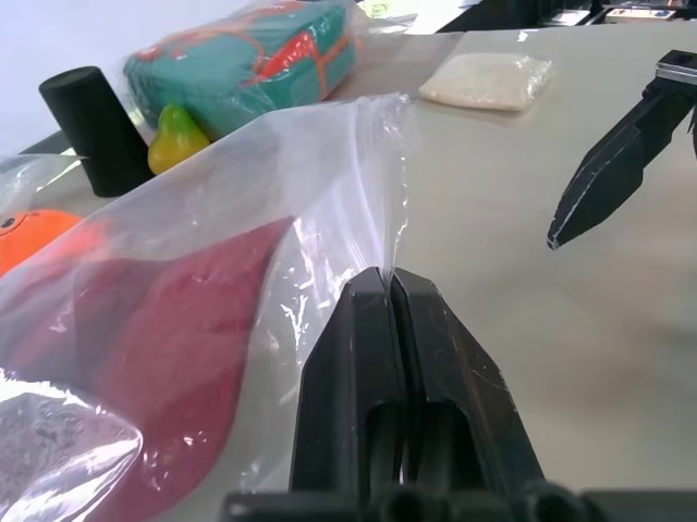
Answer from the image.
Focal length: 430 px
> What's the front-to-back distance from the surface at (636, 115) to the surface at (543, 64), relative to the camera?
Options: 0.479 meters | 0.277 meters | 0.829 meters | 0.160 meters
0.277 meters
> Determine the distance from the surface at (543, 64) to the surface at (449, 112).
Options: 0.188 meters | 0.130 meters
0.130 meters
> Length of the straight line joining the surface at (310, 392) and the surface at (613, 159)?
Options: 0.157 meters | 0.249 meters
0.157 meters
